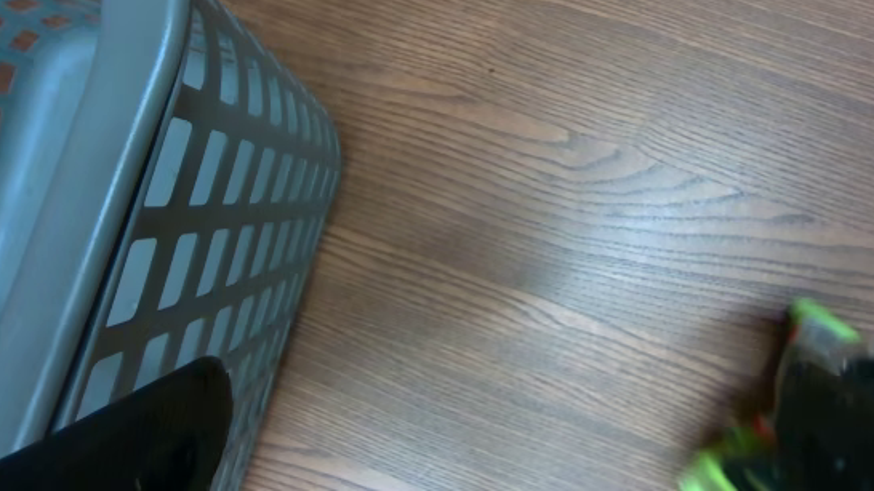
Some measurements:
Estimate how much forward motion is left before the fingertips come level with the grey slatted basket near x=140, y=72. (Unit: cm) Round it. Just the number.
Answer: 4
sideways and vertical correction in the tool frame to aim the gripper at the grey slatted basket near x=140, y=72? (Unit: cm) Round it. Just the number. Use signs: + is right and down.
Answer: -7, -5
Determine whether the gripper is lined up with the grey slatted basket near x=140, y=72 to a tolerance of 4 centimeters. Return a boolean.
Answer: false
